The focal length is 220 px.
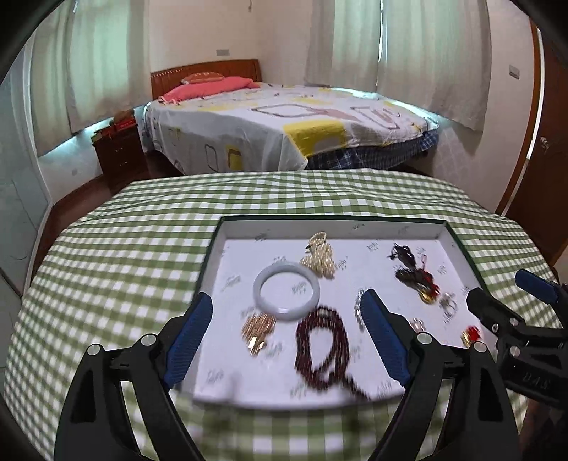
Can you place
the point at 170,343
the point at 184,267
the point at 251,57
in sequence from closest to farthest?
the point at 170,343
the point at 184,267
the point at 251,57

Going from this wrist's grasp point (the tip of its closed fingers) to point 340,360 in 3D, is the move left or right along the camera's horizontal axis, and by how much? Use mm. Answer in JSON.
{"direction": "right", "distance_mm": 47}

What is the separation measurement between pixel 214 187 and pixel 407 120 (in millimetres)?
1213

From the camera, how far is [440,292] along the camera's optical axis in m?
0.22

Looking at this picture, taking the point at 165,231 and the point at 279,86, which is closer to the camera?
the point at 165,231

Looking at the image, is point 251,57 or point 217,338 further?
point 251,57

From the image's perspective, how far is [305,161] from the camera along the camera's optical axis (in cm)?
48.2

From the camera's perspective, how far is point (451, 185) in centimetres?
47.4

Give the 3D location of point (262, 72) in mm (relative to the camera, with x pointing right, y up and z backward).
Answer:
(-310, 2065, -2150)

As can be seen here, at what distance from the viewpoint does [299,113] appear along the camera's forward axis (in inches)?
24.14

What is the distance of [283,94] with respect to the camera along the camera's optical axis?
115.2cm

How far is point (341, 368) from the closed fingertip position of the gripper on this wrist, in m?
0.10

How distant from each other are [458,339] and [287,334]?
196 millimetres

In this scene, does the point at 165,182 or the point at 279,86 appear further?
the point at 279,86

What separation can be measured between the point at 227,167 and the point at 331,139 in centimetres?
36.2

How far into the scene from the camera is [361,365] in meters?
0.16

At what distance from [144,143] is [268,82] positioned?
1611 mm

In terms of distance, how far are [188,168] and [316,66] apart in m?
1.56

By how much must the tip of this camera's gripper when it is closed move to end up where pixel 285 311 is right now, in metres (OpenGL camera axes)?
(-0.001, -0.037, -0.073)

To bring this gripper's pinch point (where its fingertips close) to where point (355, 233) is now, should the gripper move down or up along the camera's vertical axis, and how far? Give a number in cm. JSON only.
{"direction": "up", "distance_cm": 4.0}

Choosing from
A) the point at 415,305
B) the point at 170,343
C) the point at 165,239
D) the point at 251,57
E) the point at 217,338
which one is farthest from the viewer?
the point at 251,57

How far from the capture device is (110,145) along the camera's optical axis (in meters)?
1.29

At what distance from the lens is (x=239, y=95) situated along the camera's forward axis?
120.0 centimetres

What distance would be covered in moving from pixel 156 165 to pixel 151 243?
193.0cm

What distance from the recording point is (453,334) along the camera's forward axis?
0.17m

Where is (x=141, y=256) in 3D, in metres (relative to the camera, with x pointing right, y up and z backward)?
(-0.206, -0.028, -0.257)

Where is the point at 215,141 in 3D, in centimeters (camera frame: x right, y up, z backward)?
(-25.4, 34.0, -68.9)
